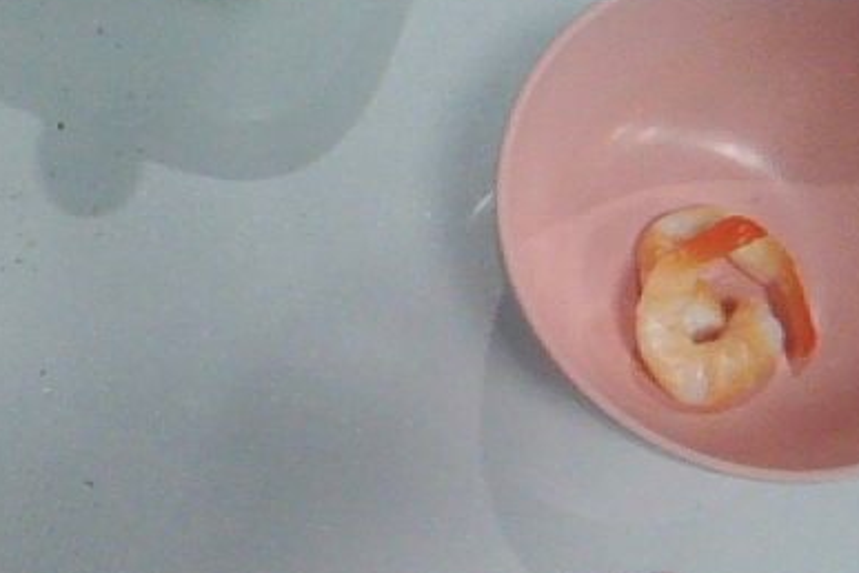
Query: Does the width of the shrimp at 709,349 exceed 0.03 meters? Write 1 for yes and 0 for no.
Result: 1
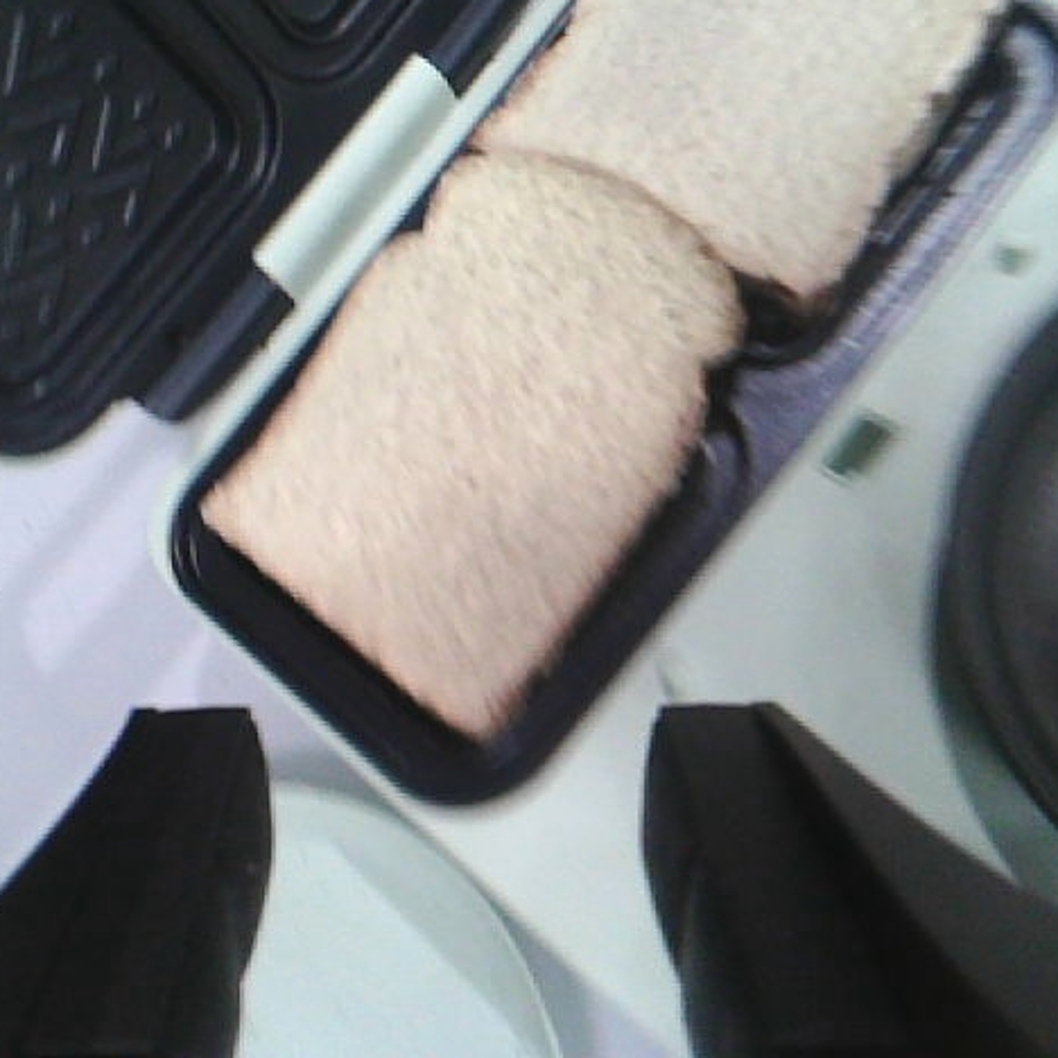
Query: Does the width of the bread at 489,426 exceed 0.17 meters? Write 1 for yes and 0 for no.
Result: 0
